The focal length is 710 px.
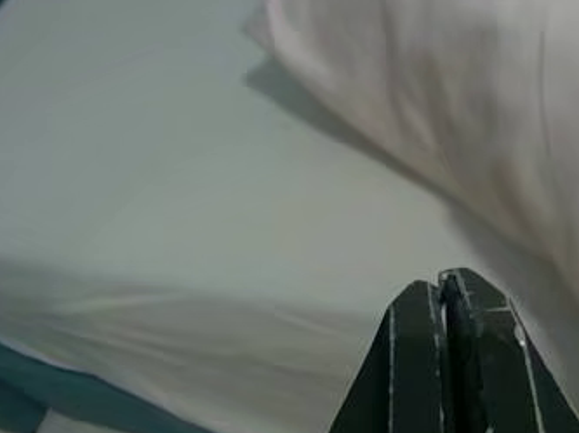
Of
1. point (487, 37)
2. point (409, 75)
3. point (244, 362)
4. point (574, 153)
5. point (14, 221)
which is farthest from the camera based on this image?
point (14, 221)

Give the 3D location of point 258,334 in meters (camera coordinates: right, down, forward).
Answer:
(-0.018, 0.074, 0.448)

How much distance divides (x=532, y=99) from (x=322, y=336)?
0.200m

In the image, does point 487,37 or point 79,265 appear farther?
point 79,265

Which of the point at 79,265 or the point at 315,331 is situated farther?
the point at 79,265

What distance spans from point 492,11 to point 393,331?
0.836 ft

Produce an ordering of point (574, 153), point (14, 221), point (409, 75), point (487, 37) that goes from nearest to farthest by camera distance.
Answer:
point (574, 153) → point (487, 37) → point (409, 75) → point (14, 221)

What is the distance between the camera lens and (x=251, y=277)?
44.4cm

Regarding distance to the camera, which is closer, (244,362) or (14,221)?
(244,362)

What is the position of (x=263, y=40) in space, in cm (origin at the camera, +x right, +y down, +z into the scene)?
(-1.6, -11.4, 46.9)

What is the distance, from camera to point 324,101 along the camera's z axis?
446 mm

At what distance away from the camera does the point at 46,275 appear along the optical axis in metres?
0.527

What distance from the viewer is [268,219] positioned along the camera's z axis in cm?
45.9

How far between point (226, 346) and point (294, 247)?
85 mm

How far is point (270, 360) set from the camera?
0.458 meters

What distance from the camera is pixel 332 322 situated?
1.356 ft

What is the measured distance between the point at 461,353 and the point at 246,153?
424 millimetres

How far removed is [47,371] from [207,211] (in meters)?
0.325

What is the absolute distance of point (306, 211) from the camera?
450 millimetres

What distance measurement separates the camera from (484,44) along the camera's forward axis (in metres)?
0.306

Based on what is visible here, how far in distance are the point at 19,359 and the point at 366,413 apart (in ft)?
2.319

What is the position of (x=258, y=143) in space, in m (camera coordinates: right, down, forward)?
(-0.020, -0.051, 0.500)

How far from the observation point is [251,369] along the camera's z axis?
481 millimetres
